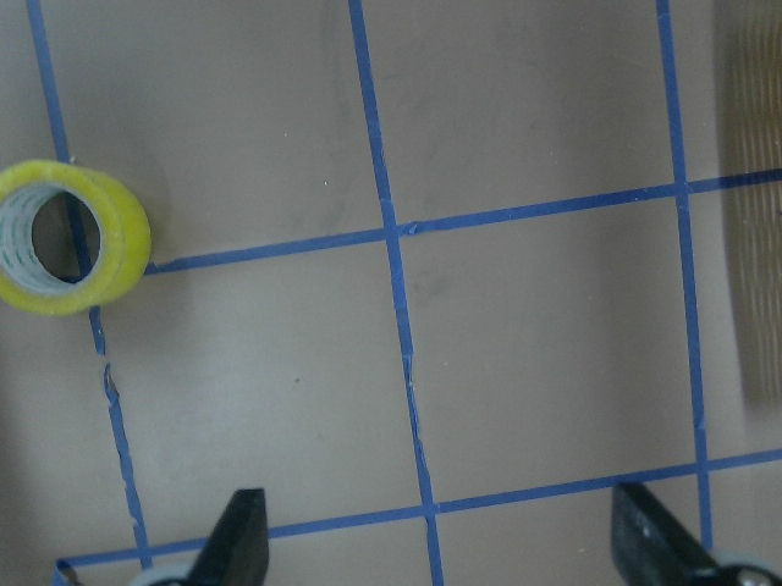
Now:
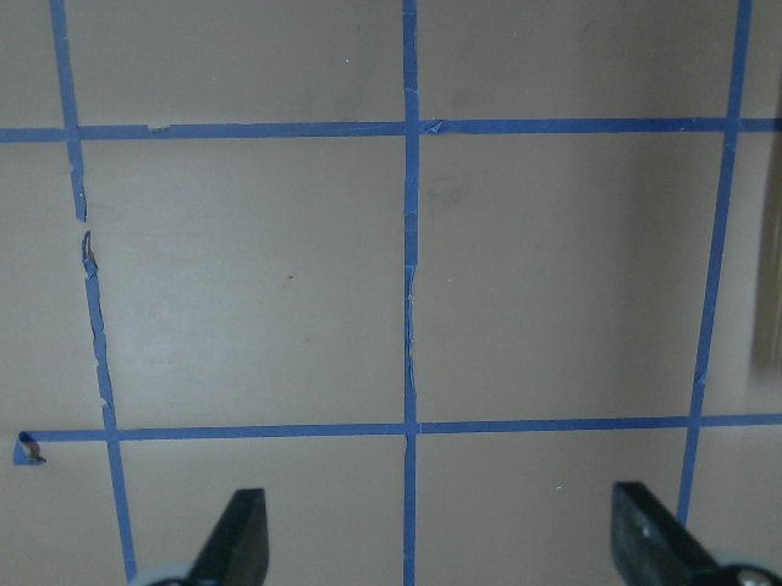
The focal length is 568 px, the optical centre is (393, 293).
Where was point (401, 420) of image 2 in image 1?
[419, 503]
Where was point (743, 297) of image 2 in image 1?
[724, 342]
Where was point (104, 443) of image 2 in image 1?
[138, 561]
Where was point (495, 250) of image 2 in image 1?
[483, 331]
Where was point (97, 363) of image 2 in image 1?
[125, 485]
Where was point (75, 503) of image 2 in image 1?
out of view
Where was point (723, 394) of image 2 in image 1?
[725, 437]
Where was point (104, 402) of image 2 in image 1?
[134, 521]
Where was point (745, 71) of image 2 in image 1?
[684, 141]
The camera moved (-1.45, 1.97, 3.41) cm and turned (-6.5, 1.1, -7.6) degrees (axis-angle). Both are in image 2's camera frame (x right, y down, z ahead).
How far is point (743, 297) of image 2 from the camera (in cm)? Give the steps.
Same point in image 1: (724, 342)
Lens distortion: small
Corrected for the turn = (724, 342) rotated by (6.5, -1.1, 7.6) degrees = (702, 319)
Shift in x = 702 - 743 = -41 px
Pixels from centre = 702 - 393 = 309 px
Depth = (focal length * move right - pixels from centre * move ahead) / shift = (568 * (-1.45) - 309 * 3.41) / (-41) = (-823.6 - 1053.69) / (-41) = -1877.29 / (-41) = 45.8 cm
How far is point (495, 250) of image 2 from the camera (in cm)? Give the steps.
Same point in image 1: (483, 331)
Lens distortion: small
Corrected for the turn = (483, 331) rotated by (6.5, -1.1, 7.6) degrees = (470, 277)
Shift in y = 277 - 250 = 27 px
Pixels from centre = 277 - 293 = -16 px
Depth = (focal length * move down - pixels from centre * move ahead) / shift = (568 * 1.97 - (-16) * 3.41) / 27 = (1118.96 - (-54.56)) / 27 = 1173.52 / 27 = 43.5 cm
